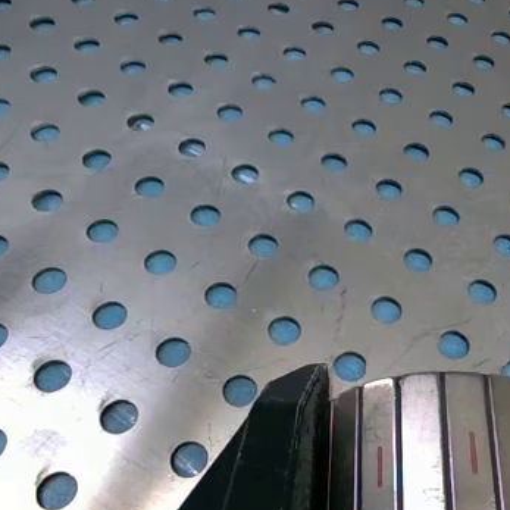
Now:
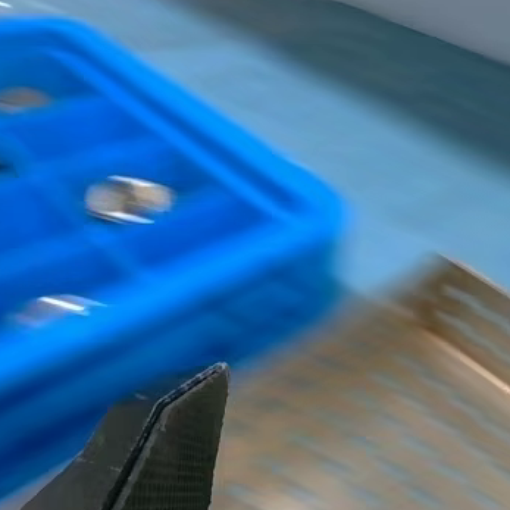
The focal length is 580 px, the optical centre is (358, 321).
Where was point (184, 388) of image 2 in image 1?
on the gripper
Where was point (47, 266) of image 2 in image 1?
out of view
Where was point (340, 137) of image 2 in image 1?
out of view
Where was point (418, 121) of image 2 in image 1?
out of view
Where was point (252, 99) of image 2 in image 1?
out of view
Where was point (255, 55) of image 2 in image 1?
out of view
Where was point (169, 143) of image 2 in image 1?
out of view
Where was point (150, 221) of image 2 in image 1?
out of view
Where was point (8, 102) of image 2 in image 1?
out of view
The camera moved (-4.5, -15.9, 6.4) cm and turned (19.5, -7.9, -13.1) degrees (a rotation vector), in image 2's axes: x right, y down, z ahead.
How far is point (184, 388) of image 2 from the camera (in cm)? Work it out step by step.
Same point in image 1: it moves with the camera, so can't triangulate
Estimated depth ≈ 8.3 cm
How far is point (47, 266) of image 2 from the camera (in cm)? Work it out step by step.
Same point in image 1: out of view, so can't triangulate
Estimated depth ≈ 20.5 cm
